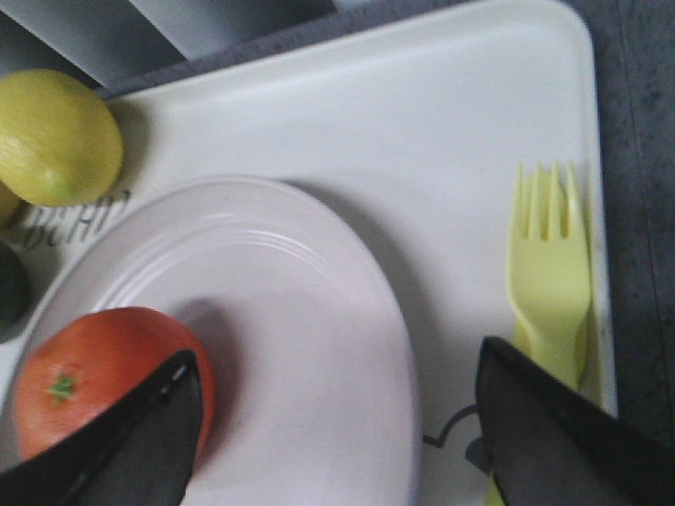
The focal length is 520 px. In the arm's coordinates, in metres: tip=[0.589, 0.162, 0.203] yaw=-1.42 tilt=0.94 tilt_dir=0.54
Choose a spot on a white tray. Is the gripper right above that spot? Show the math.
White tray: at (406, 121)
Where the gripper would land: (448, 425)
Error right in the image ≈ 0.000 m
Error up in the image ≈ 0.123 m
Image right, in the arm's axes = (cos(yaw), sin(yaw)) = (cos(-1.42), sin(-1.42)) = (0.150, -0.989)
Image up, in the arm's axes = (-sin(yaw), cos(yaw)) = (0.989, 0.150)
Move = error right × image right + error up × image up = 0.000 × (0.150, -0.989) + 0.123 × (0.989, 0.150) = (0.122, 0.018) m
Goal = tip + move = (0.589, 0.162) + (0.122, 0.018) = (0.711, 0.180) m
Distance to move = √(0.122² + 0.018²) = 0.123 m
Lined up (within 0.02 m)? 0.123 ≥ 0.02, so no
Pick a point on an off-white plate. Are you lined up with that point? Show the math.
Off-white plate: at (243, 257)
Where the gripper would land: (448, 425)
Error right in the image ≈ -0.084 m
Error up in the image ≈ 0.079 m
Image right, in the arm's axes = (cos(yaw), sin(yaw)) = (cos(-1.42), sin(-1.42)) = (0.150, -0.989)
Image up, in the arm's axes = (-sin(yaw), cos(yaw)) = (0.989, 0.150)
Move = error right × image right + error up × image up = -0.084 × (0.150, -0.989) + 0.079 × (0.989, 0.150) = (0.066, 0.095) m
Goal = tip + move = (0.589, 0.162) + (0.066, 0.095) = (0.655, 0.257) m
Distance to move = √(0.066² + 0.095²) = 0.116 m
Lined up (within 0.02 m)? 0.116 ≥ 0.02, so no
